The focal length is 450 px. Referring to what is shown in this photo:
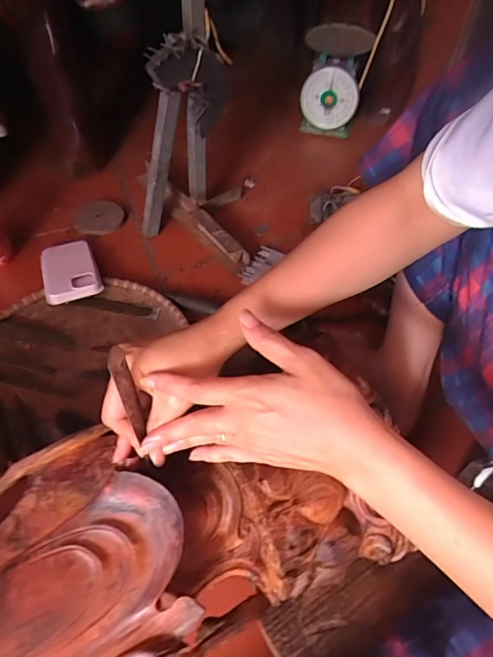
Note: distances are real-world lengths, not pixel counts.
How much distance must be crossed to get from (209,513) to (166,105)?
57.1cm

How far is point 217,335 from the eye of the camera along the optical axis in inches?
14.04

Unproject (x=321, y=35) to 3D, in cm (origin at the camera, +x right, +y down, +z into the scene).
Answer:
(16.7, -65.5, 101.2)

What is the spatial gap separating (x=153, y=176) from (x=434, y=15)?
0.72m

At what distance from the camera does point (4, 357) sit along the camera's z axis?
0.69 meters

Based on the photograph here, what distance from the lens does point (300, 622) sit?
0.44m

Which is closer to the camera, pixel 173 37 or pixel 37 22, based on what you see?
pixel 173 37

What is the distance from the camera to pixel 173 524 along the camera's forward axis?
345mm

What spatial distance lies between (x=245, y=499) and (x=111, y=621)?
130 mm

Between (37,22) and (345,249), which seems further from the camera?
(37,22)

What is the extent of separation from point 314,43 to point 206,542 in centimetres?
105.0

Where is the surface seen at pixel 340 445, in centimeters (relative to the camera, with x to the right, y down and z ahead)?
(6.1, 7.5, 29.2)

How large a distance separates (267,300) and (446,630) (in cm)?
29.8

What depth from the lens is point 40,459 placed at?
0.40m

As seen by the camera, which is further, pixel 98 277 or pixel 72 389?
pixel 98 277

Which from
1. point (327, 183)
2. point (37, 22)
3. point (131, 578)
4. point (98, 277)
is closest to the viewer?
point (131, 578)

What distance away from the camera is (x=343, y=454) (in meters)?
0.29

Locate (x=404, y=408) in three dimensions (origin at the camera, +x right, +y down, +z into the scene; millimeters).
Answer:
(201, 101, 576)

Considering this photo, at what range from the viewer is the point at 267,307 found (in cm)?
37.1

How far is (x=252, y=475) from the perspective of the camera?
37.2 cm

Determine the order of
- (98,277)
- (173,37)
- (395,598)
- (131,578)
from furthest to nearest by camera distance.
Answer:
(98,277), (173,37), (395,598), (131,578)

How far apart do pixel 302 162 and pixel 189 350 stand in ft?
2.75

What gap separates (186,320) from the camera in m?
0.72
